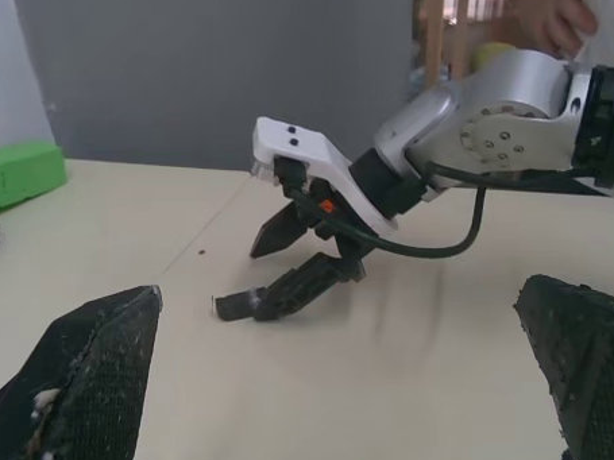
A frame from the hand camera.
What's the depth of pixel (x=30, y=387) in this frame?
1: 4.2 inches
2: 0.9 inches
3: 1.5 inches
4: 2.5 inches
-> 4: 2.5 inches
What is the range offset of pixel (x=386, y=362) behind pixel (x=108, y=336)?
1: 10.1 inches
2: 5.5 inches
-> 1: 10.1 inches
Which is at a greater distance from the camera, pixel (x=93, y=399) or pixel (x=289, y=351)?
1: pixel (x=93, y=399)
2: pixel (x=289, y=351)
-> 2: pixel (x=289, y=351)
Depth of pixel (x=440, y=288) from the viewer?
1: 10.1 inches
2: 15.7 inches
3: 6.5 inches
4: 4.2 inches
-> 2: 15.7 inches
